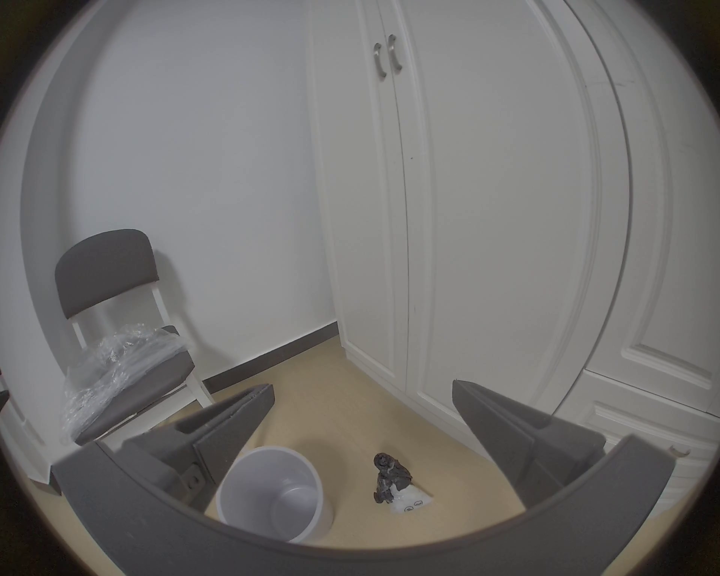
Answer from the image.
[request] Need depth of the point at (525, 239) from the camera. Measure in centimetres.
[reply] Roughly 23.7 centimetres.
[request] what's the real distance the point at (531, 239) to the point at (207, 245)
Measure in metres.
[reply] approx 0.953 metres
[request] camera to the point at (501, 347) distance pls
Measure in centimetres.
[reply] Maybe 31.7 centimetres.
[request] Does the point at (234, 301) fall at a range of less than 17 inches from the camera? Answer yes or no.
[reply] No
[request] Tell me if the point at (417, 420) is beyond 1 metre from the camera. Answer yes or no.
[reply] No
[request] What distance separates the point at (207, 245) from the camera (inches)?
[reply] Roughly 24.8 inches.
